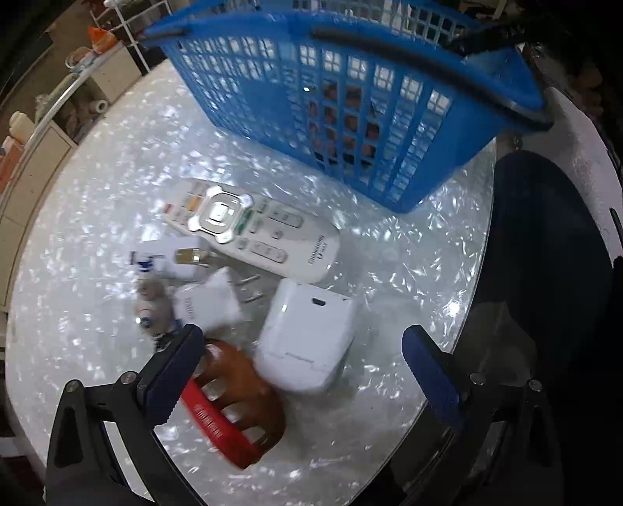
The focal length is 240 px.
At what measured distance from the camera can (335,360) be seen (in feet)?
0.392

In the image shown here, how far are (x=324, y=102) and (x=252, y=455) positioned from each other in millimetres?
213

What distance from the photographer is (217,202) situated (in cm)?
17.1

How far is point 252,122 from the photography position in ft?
0.594

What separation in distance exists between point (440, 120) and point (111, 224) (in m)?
0.305

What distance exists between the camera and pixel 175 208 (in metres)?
0.175

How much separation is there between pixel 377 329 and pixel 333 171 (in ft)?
0.429

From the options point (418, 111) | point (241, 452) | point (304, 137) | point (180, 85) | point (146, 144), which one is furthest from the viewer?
point (180, 85)

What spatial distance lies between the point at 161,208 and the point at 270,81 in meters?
0.162

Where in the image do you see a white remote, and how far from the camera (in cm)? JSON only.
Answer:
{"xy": [253, 230], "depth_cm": 16.3}

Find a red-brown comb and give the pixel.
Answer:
[233, 405]

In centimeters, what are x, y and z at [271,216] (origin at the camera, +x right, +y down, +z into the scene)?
(-2.4, -2.9, 16.4)

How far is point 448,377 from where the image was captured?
0.212 feet

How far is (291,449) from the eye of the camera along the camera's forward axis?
0.467 ft

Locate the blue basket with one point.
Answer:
(350, 116)

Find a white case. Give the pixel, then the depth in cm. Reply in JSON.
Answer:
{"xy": [307, 338], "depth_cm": 12.3}

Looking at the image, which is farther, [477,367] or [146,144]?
[146,144]

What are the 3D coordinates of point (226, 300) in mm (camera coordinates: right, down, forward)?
(-53, 28, 152)

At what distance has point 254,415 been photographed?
12.8cm

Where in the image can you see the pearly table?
[97, 194]

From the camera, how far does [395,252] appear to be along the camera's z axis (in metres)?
0.183

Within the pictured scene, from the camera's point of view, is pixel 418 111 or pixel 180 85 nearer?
pixel 418 111
